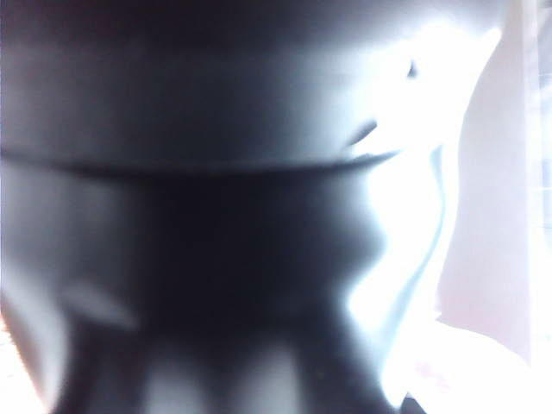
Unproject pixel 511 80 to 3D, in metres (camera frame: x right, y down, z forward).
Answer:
(0.280, -0.152, 0.478)

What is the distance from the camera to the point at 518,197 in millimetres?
453

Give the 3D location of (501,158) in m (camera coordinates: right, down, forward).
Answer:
(0.261, -0.056, 0.468)

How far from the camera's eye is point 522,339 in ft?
1.40

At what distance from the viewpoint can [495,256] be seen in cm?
45.1

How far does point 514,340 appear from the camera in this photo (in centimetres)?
42.8

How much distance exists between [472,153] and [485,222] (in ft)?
0.28

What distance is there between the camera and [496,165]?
46.8cm

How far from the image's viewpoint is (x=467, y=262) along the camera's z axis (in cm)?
46.1

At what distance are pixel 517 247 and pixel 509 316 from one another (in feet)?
0.25

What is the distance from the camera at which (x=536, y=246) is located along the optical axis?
1.436 ft

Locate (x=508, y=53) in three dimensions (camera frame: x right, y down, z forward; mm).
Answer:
(280, -188, 485)

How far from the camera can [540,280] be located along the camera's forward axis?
0.43 m

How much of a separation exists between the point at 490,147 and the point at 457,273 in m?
0.16

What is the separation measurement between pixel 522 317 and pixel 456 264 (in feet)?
0.28

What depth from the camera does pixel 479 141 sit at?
0.48 metres
